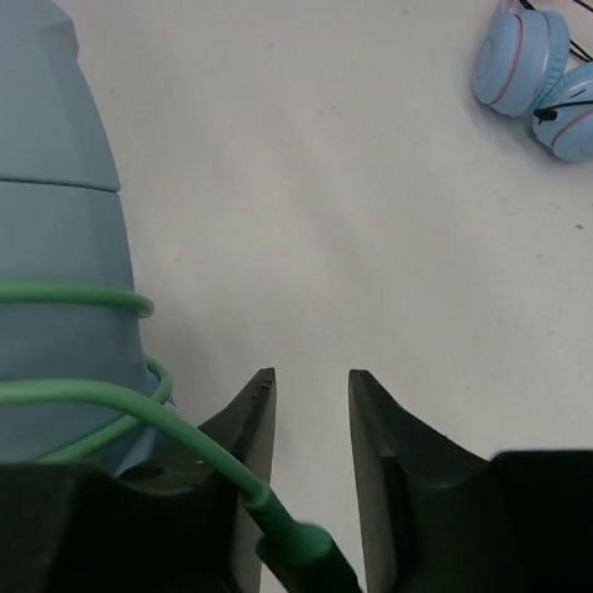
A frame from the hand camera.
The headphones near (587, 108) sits 34.3 centimeters from the gripper's fingertips.
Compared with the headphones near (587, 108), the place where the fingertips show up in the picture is lower.
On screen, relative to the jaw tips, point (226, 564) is lower.
